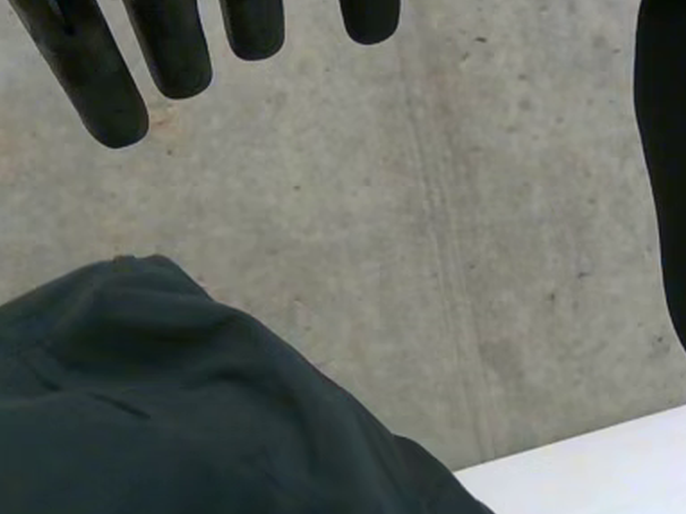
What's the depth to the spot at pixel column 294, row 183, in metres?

It's about 0.689 m away.

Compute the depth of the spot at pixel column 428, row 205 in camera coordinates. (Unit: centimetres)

About 70.6 cm.

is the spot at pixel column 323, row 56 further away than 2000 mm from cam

No.

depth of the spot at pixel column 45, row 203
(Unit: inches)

That's 26.0 in.

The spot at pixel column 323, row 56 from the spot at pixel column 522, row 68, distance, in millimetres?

Roughly 203 mm.

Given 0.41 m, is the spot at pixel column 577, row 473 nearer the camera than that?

No.

